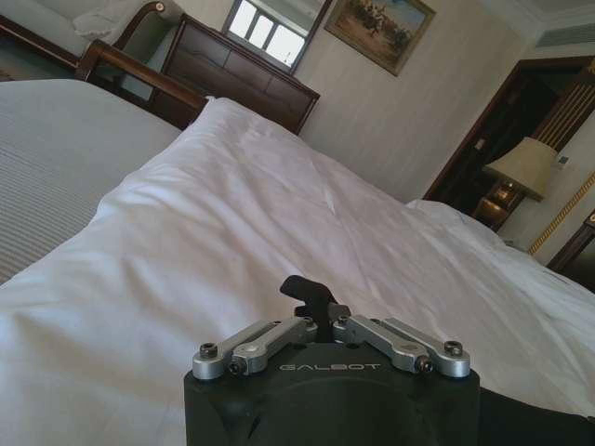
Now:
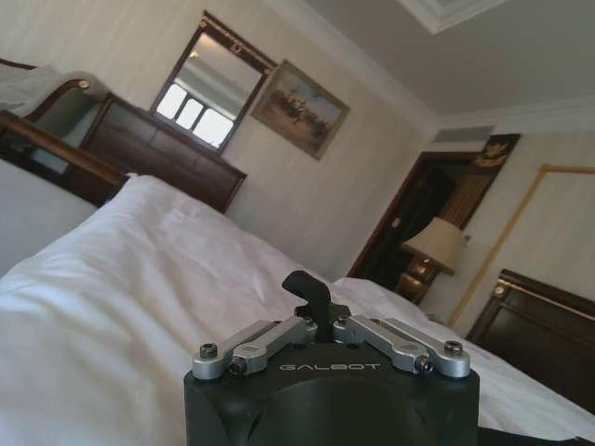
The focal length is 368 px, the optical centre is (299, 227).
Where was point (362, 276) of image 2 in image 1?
[438, 199]
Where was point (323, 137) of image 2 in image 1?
[403, 48]
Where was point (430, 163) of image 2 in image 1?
[529, 74]
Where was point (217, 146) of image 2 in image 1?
[289, 65]
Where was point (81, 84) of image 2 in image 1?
[157, 6]
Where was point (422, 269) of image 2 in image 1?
[504, 194]
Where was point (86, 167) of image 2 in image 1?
[170, 91]
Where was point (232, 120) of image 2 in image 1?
[304, 36]
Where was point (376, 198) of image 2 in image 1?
[459, 116]
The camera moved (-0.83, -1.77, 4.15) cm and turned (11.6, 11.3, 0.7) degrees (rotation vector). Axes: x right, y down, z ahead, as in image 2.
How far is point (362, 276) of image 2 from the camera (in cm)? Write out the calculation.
In image 1: (438, 199)
Lens distortion: small
With the camera's turn undone = (438, 199) rotated by (-11.6, -11.3, -0.7) degrees = (360, 272)
Disparity in y = 272 - 276 = -4 px, too small to triangulate
Depth: about 398.1 cm
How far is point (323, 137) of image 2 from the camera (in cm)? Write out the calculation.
In image 1: (403, 48)
Lens distortion: small
With the camera's turn undone = (403, 48) rotated by (-11.6, -11.3, -0.7) degrees = (322, 137)
Disparity in x = 322 - 323 = -1 px, too small to triangulate
Depth: about 368.2 cm
